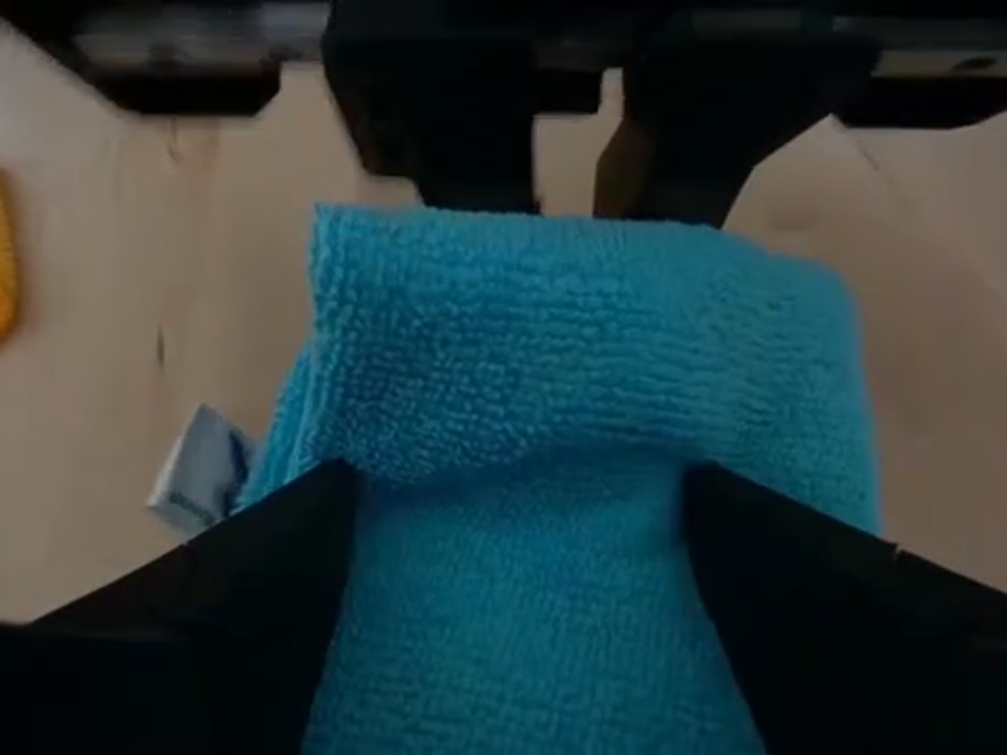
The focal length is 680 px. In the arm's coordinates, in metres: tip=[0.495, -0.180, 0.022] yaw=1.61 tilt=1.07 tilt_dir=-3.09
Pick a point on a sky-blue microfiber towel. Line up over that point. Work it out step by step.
Sky-blue microfiber towel: pixel (550, 357)
Going straight down, the gripper lands at: (531, 502)
Error right in the picture ~ 0.002 m
Error up in the picture ~ 0.008 m
Picture right, in the arm's axes = (cos(yaw), sin(yaw)) = (cos(1.61), sin(1.61)) = (-0.039, 0.999)
Picture up, in the arm's axes = (-sin(yaw), cos(yaw)) = (-0.999, -0.039)
Move = error right * picture right + error up * picture up = 0.002 * (-0.039, 0.999) + 0.008 * (-0.999, -0.039) = (-0.008, 0.002) m
New position = tip + move = (0.495, -0.180) + (-0.008, 0.002) = (0.487, -0.178) m
Length of the move = sqrt((-0.008)**2 + 0.002**2) = 0.008 m
Already lined up (within 0.02 m)? 0.008 < 0.02, so yes
